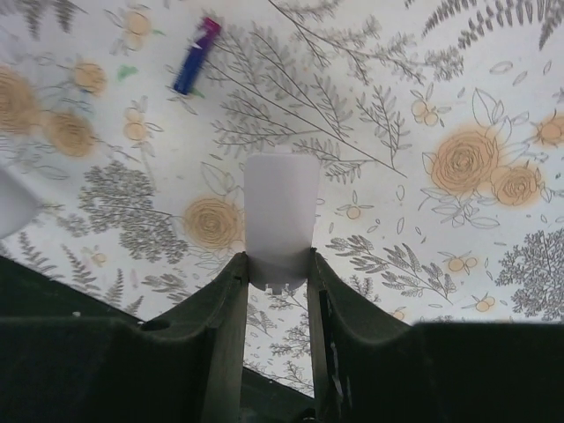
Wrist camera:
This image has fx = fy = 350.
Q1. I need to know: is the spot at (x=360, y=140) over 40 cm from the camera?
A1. Nope.

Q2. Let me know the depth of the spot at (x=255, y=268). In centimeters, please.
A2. 14.4 cm.

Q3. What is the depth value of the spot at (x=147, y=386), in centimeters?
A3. 4.3 cm.

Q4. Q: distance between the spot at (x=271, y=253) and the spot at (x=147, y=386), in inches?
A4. 3.9 in.

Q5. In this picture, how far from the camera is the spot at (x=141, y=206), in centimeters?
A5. 23.7 cm.

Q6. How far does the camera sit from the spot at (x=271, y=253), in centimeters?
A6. 14.0 cm.

